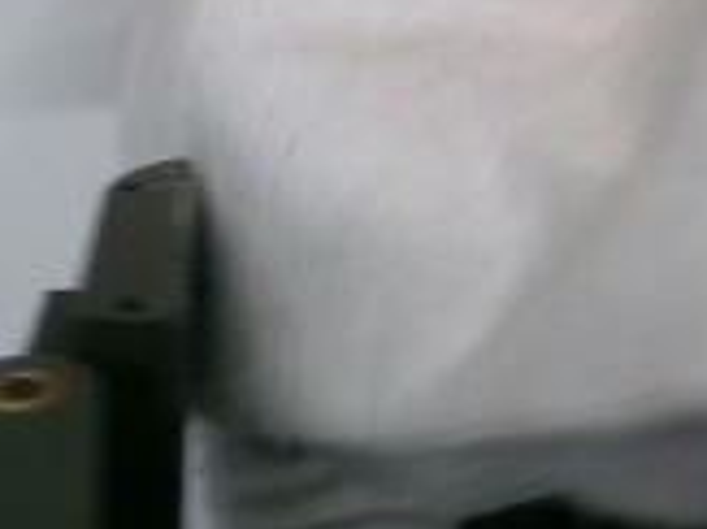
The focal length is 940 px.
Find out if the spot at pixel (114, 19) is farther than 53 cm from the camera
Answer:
No.
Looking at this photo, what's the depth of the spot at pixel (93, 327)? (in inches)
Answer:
~2.9 in.
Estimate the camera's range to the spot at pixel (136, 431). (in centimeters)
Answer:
~7.5 cm.
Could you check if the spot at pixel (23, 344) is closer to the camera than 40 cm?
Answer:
Yes.
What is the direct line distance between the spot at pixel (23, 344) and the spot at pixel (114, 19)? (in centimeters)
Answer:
~8.7 cm.
